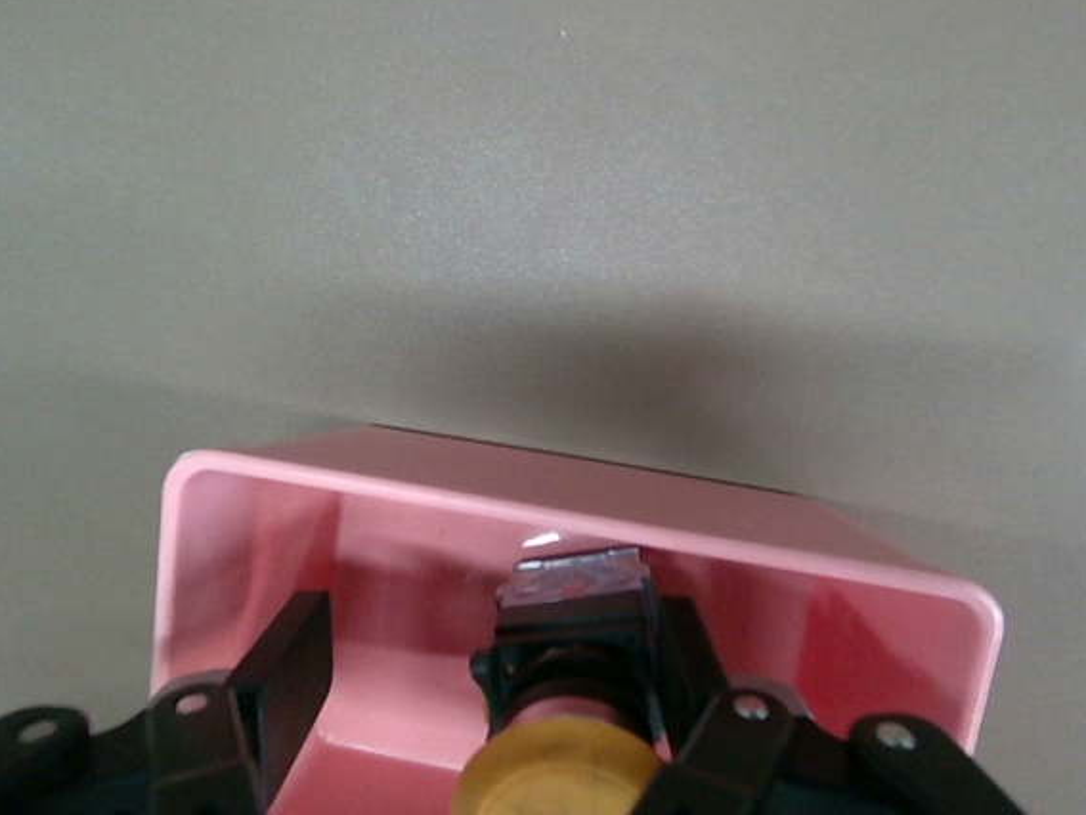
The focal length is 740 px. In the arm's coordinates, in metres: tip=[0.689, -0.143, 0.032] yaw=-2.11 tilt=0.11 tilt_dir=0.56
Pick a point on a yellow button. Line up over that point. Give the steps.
Yellow button: pixel (564, 762)
Where the gripper would land: (499, 628)
Error right in the image: about 0.017 m
Error up in the image: about 0.002 m
Image right, in the arm's axes = (cos(yaw), sin(yaw)) = (cos(-2.11), sin(-2.11)) = (-0.513, -0.858)
Image up, in the arm's axes = (-sin(yaw), cos(yaw)) = (0.858, -0.513)
Move = error right * image right + error up * image up = 0.017 * (-0.513, -0.858) + 0.002 * (0.858, -0.513) = (-0.007, -0.016) m
Target = tip + move = (0.689, -0.143) + (-0.007, -0.016) = (0.682, -0.159) m
Length of the move = sqrt((-0.007)^2 + (-0.016)^2) = 0.017 m
Lined up to begin with (within 0.02 m)? 0.017 < 0.02, so yes
